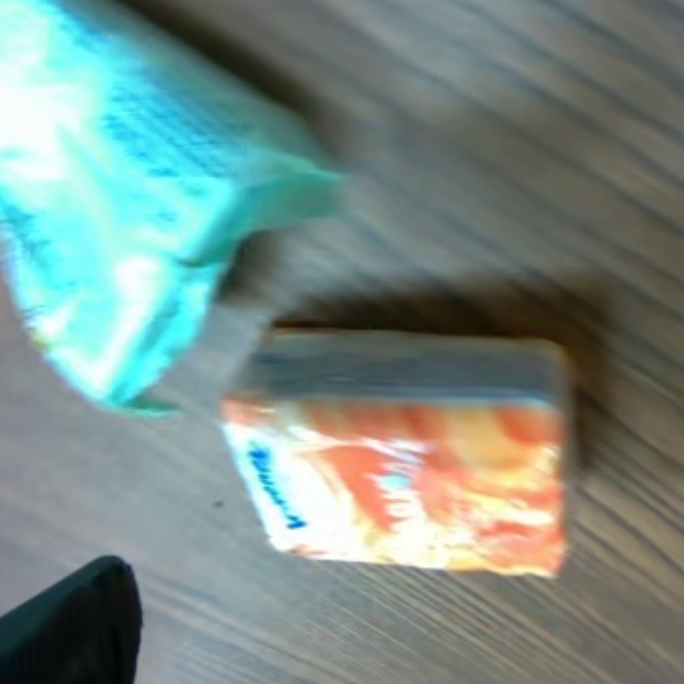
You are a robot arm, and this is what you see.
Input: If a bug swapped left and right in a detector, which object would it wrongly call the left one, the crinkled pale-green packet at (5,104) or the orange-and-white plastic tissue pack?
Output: the orange-and-white plastic tissue pack
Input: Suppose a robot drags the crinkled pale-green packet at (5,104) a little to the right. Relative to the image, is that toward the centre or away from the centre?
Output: toward the centre
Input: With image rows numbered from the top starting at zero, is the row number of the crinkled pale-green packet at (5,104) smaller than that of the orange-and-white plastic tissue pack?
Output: yes
